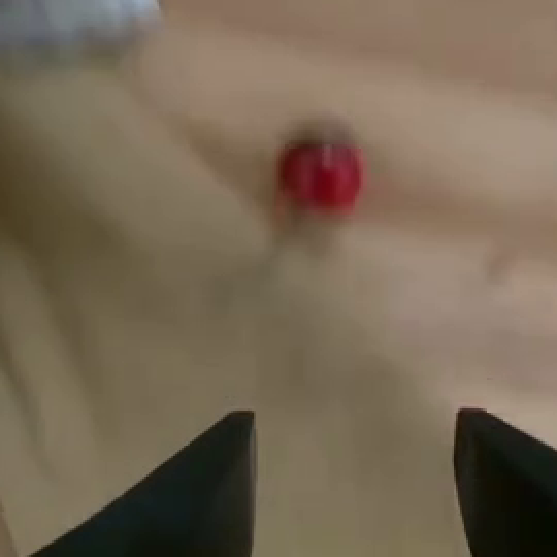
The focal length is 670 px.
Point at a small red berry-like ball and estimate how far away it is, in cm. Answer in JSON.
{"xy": [318, 157], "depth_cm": 18.4}
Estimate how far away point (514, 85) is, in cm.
19.4
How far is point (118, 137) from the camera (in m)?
0.184
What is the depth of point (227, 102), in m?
0.186
